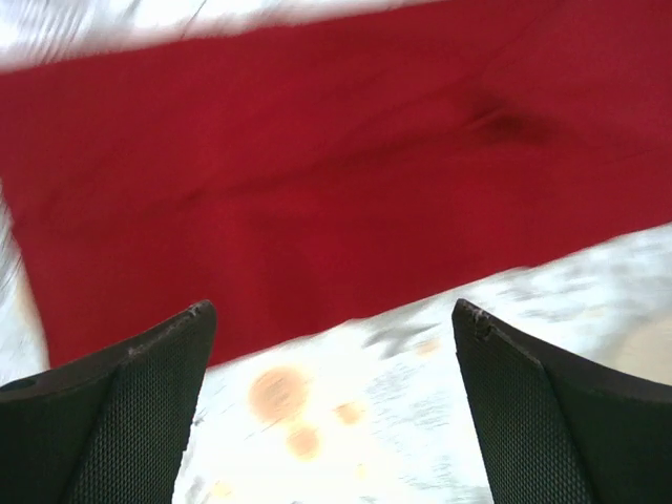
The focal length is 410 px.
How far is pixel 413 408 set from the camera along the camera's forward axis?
314 millimetres

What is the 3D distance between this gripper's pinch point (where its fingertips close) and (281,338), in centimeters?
15.2

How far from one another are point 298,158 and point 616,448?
264 mm

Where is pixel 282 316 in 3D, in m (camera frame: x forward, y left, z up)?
(0.292, 0.038, -0.042)

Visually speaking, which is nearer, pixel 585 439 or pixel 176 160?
pixel 585 439

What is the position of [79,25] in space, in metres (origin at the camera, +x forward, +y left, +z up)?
(0.274, 0.173, 0.155)

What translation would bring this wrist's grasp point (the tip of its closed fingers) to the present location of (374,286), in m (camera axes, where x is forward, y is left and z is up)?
(0.158, -0.030, -0.003)

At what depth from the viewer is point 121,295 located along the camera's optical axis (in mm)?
268

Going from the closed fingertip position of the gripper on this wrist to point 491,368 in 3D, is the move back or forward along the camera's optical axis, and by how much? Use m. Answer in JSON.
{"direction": "back", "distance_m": 0.034}

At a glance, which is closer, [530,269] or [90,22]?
[90,22]

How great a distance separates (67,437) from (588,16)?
0.456 m

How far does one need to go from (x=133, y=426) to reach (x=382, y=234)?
237 millimetres

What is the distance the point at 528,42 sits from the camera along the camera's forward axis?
0.337 m

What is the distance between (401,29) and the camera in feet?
1.039

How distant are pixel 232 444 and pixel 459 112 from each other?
11.78 inches

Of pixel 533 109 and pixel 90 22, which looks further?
pixel 533 109

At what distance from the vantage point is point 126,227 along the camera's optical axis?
10.65 inches

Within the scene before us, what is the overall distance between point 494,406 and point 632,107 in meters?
0.367

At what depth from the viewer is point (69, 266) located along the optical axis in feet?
0.862

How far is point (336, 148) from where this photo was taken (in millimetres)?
302

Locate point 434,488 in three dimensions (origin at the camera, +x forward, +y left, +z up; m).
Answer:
(0.316, -0.076, -0.179)

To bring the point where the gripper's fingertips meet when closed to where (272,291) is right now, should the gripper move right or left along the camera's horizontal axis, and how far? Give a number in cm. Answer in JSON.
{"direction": "left", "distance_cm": 4.3}

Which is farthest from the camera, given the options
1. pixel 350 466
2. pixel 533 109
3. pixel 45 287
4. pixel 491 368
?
pixel 533 109

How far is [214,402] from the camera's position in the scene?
0.936ft

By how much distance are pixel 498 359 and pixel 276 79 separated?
257 mm

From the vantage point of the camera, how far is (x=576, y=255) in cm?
34.8

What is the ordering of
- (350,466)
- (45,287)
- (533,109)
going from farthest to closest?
(533,109), (350,466), (45,287)
